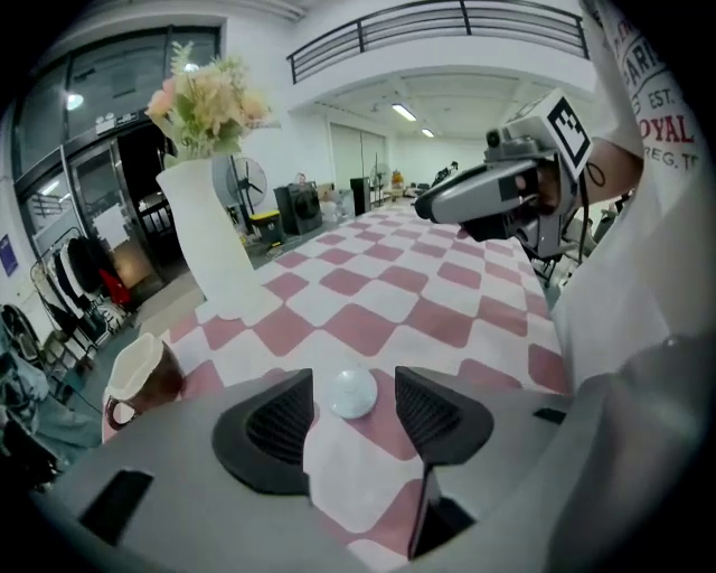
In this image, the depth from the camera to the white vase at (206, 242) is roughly 0.18 m.
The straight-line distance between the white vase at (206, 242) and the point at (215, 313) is 0.15 m.
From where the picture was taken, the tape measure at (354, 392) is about 0.15 m away.
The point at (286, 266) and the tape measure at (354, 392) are 0.31 m apart.
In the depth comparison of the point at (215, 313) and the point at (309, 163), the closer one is the point at (215, 313).
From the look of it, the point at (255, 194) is 2.32 m from the camera.
